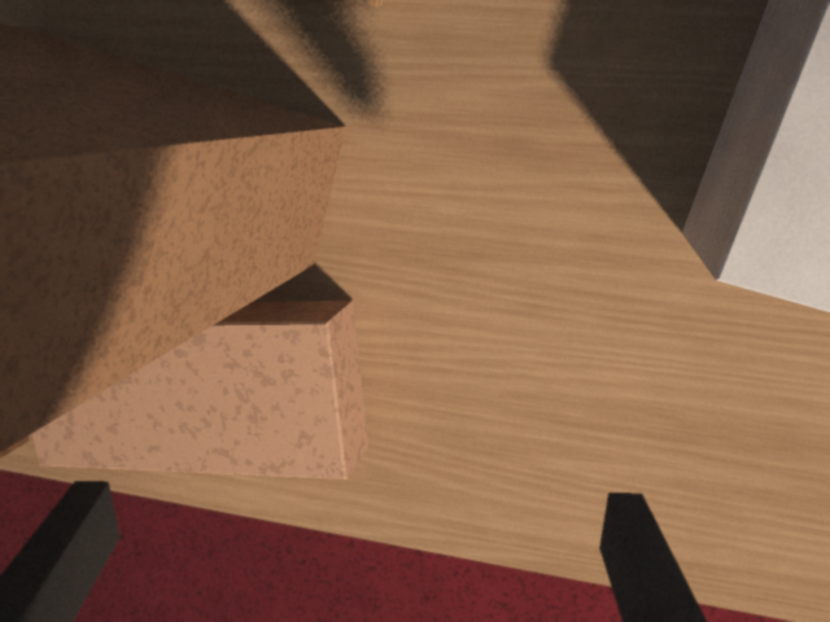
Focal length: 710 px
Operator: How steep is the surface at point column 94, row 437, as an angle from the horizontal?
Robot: 0°.
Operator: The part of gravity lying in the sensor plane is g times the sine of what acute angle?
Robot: 21°.
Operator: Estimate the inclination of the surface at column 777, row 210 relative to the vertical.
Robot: 90°.
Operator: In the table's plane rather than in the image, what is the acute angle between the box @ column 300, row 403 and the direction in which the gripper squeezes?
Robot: 6°.
